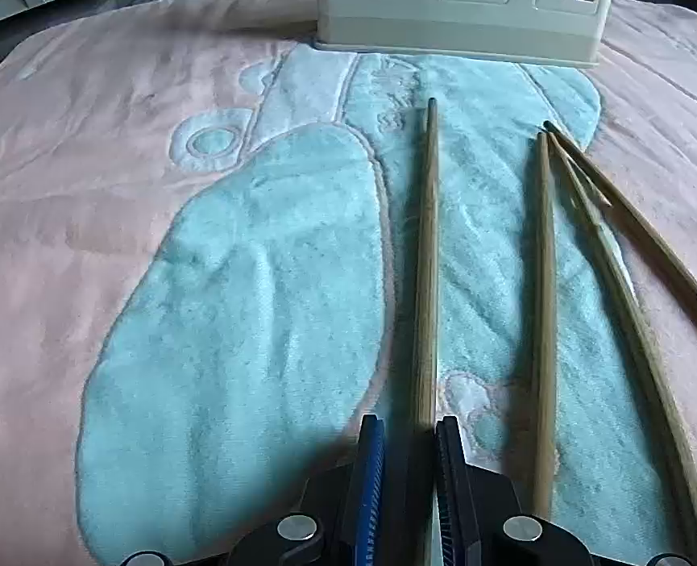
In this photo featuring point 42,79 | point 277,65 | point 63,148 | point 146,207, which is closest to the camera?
point 146,207

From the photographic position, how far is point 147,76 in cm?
28.1

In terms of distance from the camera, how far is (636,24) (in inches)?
14.61

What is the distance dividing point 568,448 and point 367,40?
0.865ft

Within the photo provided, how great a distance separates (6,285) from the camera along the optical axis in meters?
0.168

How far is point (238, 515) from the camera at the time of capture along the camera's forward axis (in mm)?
115

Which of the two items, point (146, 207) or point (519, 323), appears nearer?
point (519, 323)

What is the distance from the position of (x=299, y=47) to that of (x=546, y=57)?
0.526 feet

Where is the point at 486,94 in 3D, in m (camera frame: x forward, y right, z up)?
(0.249, 0.072, 0.103)

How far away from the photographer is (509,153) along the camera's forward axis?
210mm

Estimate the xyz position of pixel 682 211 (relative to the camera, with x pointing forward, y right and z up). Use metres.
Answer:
(0.186, 0.148, 0.034)

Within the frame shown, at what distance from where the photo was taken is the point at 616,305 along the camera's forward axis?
0.153 m

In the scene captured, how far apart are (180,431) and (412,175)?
0.133 metres

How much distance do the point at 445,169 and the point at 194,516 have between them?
160 millimetres

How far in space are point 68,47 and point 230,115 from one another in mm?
250

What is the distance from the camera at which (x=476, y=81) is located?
0.850 feet

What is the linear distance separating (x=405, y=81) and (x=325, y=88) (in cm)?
4.4

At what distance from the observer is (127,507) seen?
115mm

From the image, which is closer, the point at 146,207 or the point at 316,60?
the point at 146,207

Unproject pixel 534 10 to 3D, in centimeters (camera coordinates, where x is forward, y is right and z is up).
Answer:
(25.9, 10.9, 17.1)

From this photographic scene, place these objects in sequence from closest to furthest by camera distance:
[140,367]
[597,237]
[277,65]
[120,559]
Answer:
[120,559] < [140,367] < [597,237] < [277,65]

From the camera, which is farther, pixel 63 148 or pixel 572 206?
pixel 63 148

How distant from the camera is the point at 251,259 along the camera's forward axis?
171 millimetres
